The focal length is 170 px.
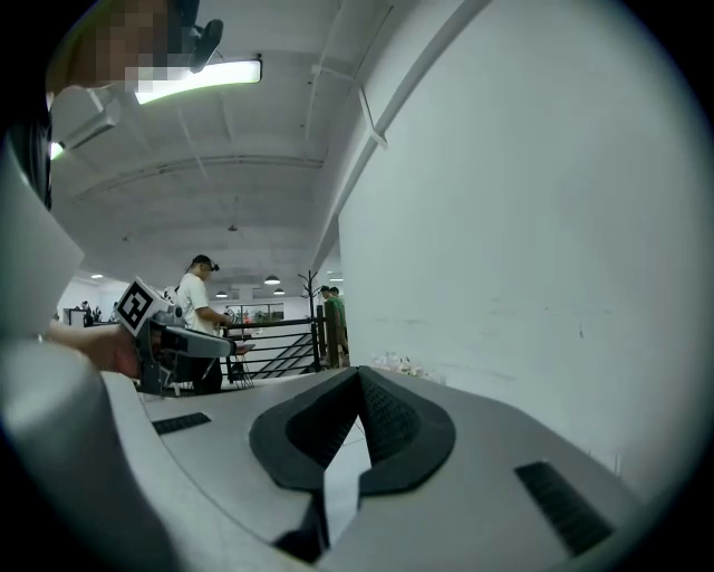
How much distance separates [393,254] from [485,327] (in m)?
0.55

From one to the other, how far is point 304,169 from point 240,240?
10.137 ft

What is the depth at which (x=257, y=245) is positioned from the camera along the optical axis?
450.9 cm

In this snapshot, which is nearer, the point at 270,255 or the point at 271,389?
the point at 271,389

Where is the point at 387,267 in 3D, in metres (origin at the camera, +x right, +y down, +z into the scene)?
(0.148, -0.101, 0.894)

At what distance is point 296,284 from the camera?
502.2 cm

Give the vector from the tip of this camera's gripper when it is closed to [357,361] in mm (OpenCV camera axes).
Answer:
(-17, 593, 1262)

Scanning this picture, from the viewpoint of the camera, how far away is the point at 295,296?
502.4cm

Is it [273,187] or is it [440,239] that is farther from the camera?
[273,187]

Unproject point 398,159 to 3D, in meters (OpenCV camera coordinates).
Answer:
(0.193, -0.639, 0.714)

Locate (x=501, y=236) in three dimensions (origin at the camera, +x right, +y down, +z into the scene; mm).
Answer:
(365, -129, 349)

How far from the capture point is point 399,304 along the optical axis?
80.0cm

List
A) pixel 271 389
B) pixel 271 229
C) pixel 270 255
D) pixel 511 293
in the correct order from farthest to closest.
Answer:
pixel 270 255, pixel 271 229, pixel 511 293, pixel 271 389

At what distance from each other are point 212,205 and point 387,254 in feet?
13.31

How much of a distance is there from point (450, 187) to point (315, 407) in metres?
0.66

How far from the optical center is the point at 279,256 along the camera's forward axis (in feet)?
15.90

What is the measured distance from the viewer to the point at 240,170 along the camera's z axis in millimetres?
2108

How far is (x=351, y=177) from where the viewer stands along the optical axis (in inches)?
46.91

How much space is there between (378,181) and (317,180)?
7.724ft

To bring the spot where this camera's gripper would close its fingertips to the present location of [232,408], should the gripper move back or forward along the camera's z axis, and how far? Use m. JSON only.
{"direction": "back", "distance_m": 0.061}

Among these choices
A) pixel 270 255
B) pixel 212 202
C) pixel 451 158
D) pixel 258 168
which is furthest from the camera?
pixel 270 255

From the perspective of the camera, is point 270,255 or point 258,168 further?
point 270,255

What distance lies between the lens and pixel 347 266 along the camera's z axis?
1543 mm

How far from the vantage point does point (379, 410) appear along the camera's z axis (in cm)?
7.3

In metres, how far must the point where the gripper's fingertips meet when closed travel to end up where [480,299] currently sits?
0.47

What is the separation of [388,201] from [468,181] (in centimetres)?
48.1

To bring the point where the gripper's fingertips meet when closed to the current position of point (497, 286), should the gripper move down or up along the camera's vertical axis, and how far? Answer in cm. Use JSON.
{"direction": "up", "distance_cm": 5.2}
